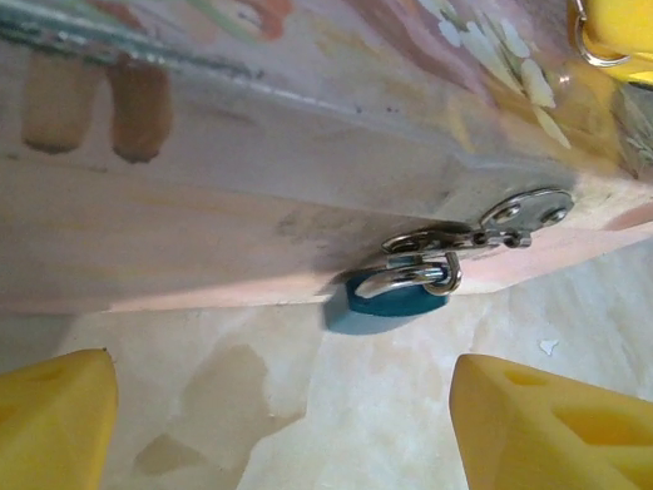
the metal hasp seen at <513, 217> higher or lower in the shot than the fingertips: higher
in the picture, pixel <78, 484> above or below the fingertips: below
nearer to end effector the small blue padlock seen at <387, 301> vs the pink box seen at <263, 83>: small blue padlock
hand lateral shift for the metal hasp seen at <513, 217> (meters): right by 0.043
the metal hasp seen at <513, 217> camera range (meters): 0.092
